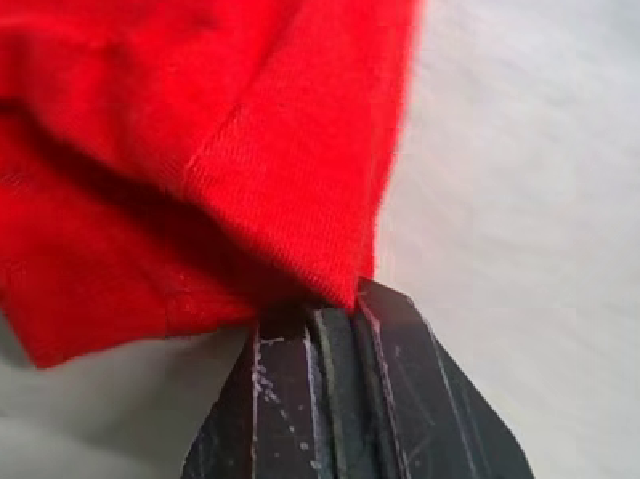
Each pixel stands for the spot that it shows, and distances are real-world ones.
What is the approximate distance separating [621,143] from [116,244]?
96mm

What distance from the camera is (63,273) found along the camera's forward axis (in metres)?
0.088

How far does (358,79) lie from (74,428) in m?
0.067

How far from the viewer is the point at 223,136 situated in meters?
0.084

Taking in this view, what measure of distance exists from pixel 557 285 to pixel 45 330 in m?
0.081

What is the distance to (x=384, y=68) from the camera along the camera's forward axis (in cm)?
10.6

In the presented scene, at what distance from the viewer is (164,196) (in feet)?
0.304

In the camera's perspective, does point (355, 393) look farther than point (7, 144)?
No

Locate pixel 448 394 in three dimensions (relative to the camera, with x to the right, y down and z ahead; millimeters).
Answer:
(13, 16, 65)

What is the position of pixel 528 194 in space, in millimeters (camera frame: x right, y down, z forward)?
(37, -8, 116)

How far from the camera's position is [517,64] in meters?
0.131

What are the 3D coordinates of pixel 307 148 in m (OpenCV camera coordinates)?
(-0.002, -0.012, 0.088)

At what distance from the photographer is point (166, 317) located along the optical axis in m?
0.087

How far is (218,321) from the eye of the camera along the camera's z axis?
0.087m

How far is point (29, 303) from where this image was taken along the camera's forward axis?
8.6cm

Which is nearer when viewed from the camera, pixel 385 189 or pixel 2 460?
pixel 2 460

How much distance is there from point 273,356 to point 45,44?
0.061m

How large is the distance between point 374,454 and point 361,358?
1.2 centimetres

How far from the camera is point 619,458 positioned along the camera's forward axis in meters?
0.095

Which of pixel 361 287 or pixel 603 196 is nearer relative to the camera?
pixel 361 287
